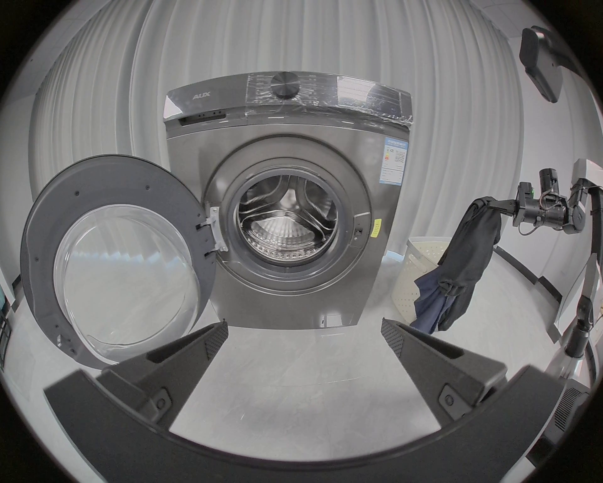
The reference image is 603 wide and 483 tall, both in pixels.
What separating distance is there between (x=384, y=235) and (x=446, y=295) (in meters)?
0.367

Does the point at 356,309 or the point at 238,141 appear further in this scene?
the point at 356,309

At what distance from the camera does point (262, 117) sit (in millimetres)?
286

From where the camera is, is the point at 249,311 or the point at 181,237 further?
the point at 249,311

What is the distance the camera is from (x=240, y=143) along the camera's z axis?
1.028ft

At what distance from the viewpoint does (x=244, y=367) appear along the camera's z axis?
495mm

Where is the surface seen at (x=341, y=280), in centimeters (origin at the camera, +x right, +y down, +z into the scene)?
(12.9, 12.7, 51.3)

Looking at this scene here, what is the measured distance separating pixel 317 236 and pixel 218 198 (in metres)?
0.497

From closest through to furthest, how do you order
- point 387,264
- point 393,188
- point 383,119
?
point 383,119 → point 393,188 → point 387,264

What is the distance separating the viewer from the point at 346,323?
25.23 inches

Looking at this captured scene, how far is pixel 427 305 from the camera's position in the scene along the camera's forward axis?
1.717ft

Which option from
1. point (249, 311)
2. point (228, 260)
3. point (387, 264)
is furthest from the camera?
point (387, 264)

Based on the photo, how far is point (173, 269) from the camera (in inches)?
10.50

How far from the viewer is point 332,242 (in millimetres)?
503

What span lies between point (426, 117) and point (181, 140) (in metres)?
1.271

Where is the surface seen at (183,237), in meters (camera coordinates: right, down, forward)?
(-0.263, -0.009, 0.315)

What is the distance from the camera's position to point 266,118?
0.288m

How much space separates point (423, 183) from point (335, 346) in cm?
110.3

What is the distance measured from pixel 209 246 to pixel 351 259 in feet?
1.312

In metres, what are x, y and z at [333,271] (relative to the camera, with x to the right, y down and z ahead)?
(0.099, 0.093, 0.501)

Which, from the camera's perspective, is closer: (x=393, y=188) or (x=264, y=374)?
(x=393, y=188)

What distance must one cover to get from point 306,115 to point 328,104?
0.175ft

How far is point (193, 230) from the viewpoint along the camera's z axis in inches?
13.21
